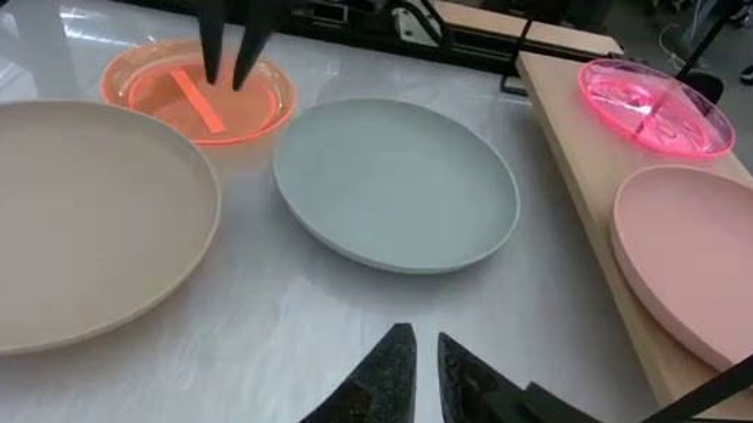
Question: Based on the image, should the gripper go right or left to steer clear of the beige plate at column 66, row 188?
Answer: Right.

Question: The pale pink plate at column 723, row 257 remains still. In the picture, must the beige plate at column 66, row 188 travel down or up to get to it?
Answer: Down.

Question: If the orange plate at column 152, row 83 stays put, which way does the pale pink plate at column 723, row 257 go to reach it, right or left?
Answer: Left.

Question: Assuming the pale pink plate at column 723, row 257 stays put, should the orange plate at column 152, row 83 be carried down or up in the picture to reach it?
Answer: Down.

